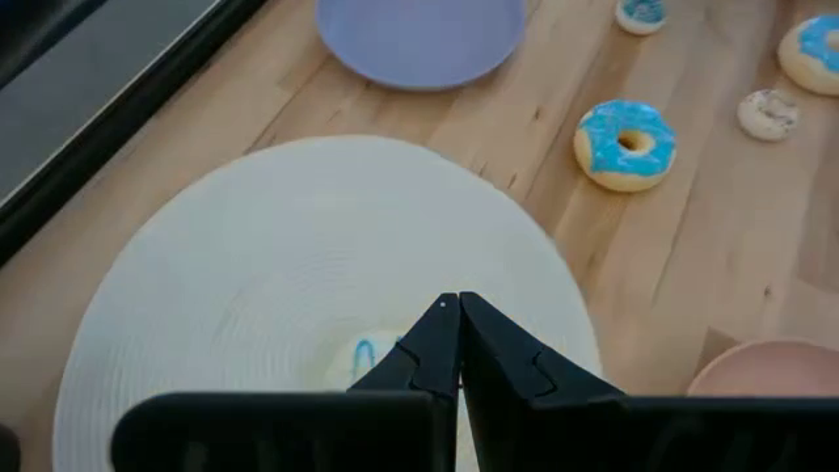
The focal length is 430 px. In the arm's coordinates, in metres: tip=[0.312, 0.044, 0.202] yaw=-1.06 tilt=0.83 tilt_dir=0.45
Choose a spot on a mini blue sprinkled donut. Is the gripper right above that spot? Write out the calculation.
Mini blue sprinkled donut: at (624, 138)
Spot straight below the gripper: (420, 406)
Offset right in the picture: about 0.171 m
Offset up in the picture: about 0.207 m
Picture right, in the arm's axes = (cos(yaw), sin(yaw)) = (cos(-1.06), sin(-1.06)) = (0.489, -0.872)
Picture up, in the arm's axes = (-sin(yaw), cos(yaw)) = (0.872, 0.489)
Move = offset right * picture right + offset up * picture up = 0.171 * (0.489, -0.872) + 0.207 * (0.872, 0.489) = (0.264, -0.048) m
Target = tip + move = (0.312, 0.044) + (0.264, -0.048) = (0.576, -0.004) m
Distance to move = sqrt(0.264^2 + (-0.048)^2) = 0.268 m
Lined up (within 0.02 m)? 0.268 >= 0.02, so no
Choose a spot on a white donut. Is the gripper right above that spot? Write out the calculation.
White donut: at (767, 110)
Spot straight below the gripper: (420, 406)
Offset right in the picture: about 0.311 m
Offset up in the picture: about 0.243 m
Picture right, in the arm's axes = (cos(yaw), sin(yaw)) = (cos(-1.06), sin(-1.06)) = (0.489, -0.872)
Picture up, in the arm's axes = (-sin(yaw), cos(yaw)) = (0.872, 0.489)
Move = offset right * picture right + offset up * picture up = 0.311 * (0.489, -0.872) + 0.243 * (0.872, 0.489) = (0.364, -0.152) m
Target = tip + move = (0.312, 0.044) + (0.364, -0.152) = (0.676, -0.108) m
Distance to move = sqrt(0.364^2 + (-0.152)^2) = 0.394 m
Lined up (within 0.02 m)? 0.394 >= 0.02, so no
